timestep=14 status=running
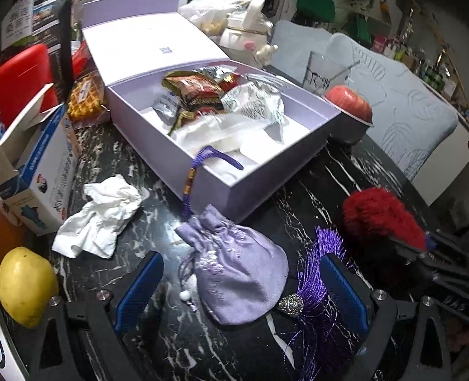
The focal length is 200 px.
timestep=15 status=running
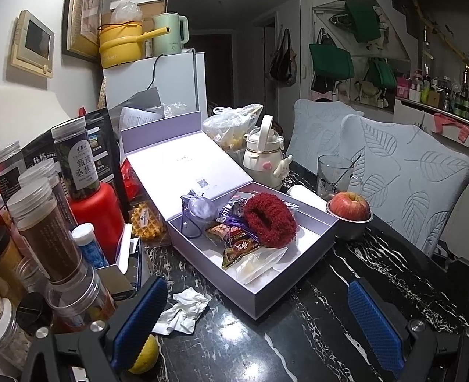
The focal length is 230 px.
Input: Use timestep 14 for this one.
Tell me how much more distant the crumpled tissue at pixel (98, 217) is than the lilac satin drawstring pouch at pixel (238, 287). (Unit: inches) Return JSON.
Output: {"value_in": 1.0}
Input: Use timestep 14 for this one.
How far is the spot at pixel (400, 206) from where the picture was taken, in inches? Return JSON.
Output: {"value_in": 5.2}
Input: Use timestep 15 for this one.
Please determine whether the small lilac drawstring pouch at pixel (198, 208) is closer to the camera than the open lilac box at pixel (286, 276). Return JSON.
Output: {"value": false}
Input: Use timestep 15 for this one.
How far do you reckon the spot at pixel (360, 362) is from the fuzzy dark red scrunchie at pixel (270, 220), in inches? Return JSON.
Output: {"value_in": 10.1}
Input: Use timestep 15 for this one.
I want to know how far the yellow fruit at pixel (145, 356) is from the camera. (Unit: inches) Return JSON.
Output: {"value_in": 7.5}
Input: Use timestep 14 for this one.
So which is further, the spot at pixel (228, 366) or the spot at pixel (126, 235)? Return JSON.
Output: {"value": "spot at pixel (126, 235)"}
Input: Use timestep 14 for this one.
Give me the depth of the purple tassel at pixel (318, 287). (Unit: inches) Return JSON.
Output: {"value_in": 4.9}
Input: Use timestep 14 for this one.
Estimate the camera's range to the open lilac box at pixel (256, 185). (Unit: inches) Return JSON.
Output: {"value_in": 5.4}
